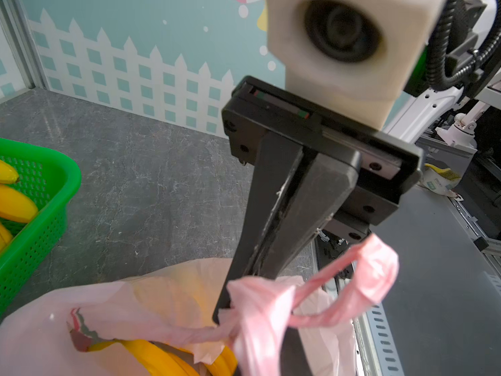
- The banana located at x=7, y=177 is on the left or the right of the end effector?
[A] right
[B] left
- B
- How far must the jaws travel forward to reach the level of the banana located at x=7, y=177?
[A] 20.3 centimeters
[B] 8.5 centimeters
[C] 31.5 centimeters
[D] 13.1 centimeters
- A
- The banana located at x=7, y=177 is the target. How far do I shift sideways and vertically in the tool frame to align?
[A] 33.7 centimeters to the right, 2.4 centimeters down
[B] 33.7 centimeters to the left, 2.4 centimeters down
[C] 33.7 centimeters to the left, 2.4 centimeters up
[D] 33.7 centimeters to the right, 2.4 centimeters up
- B
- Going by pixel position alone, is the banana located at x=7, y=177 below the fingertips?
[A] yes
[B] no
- B
